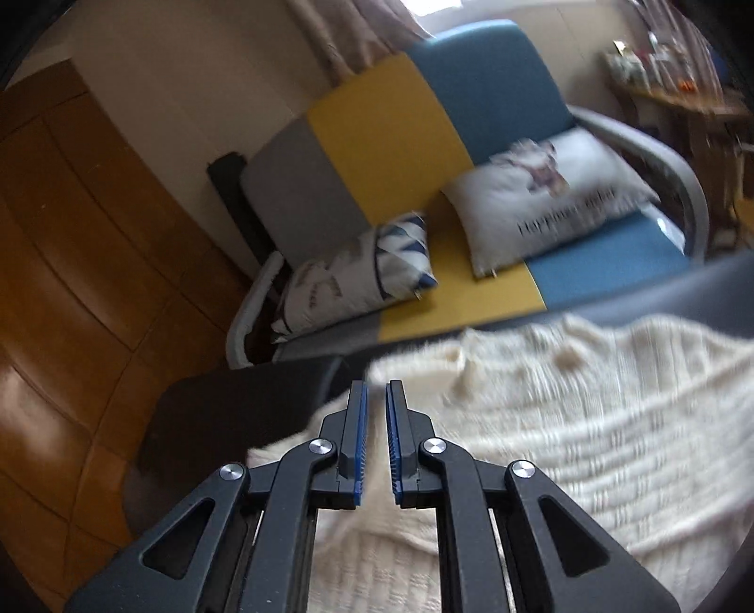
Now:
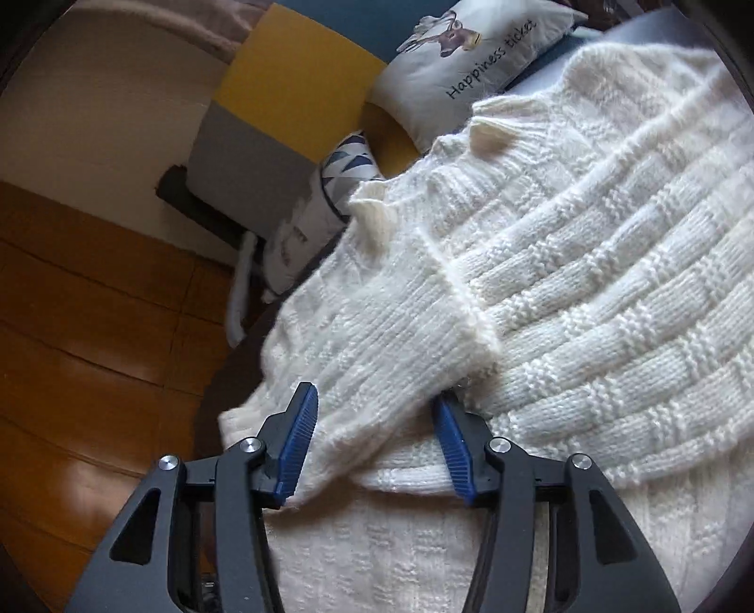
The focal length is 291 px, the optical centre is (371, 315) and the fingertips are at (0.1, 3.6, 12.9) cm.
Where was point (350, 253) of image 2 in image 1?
[440, 385]
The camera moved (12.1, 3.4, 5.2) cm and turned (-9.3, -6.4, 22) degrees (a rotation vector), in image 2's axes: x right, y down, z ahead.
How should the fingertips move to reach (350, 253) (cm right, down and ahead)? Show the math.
Same point in image 1: (440, 385)
Lens distortion: small
Without the rotation = (440, 385) rotated by (9.3, 6.4, -22) degrees = (486, 302)
Disparity in x = 486 − 350 = 136 px
Pixels from centre = 486 − 371 = 115 px
Depth = (focal length × move right − pixels from centre × move ahead) / disparity = (291 × 12.1 − 115 × 5.2) / 136 = (3521.1 − 598) / 136 = 2923.1 / 136 = 21.5 cm
Right of the camera = (x − centre x) × depth / focal length = (350 − 371) × 21.5 / 291 = -1.6 cm
Down from the camera = (y − centre y) × depth / focal length = (253 − 315) × 21.5 / 291 = -4.6 cm
From the fingertips = (right, down, depth) − fingertips = (-1.6, -4.6, 21.5) − (0.1, 3.6, 12.9) = (-1.7, -8.2, 8.6) cm
Is that point where the fingertips would close? no
